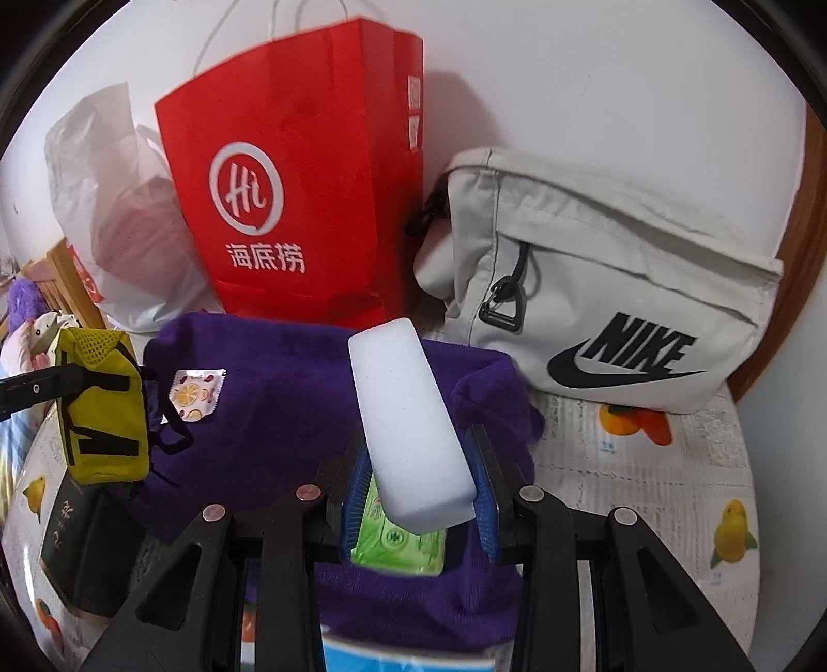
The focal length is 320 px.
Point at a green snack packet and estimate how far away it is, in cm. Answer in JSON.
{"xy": [386, 547], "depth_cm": 15.2}
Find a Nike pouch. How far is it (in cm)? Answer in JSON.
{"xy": [618, 292], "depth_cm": 18.1}
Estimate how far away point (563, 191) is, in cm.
17.1
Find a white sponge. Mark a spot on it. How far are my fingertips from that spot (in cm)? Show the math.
Where the fingertips would meet: pixel (422, 439), depth ≈ 12.9 cm
White sponge: pixel (420, 468), depth ≈ 9.3 cm
Forward = object depth - fingertip depth = 9.3 - 12.9 = -3.6 cm
Right of the fingertips ≈ -0.1 cm
Down from the fingertips ≈ -0.1 cm
Straight-line distance = √(forward² + right² + down²) = √((-3.6)² + (-0.1)² + (-0.1)²) = 3.6 cm
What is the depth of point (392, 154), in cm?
20.1
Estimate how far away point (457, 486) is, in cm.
8.8
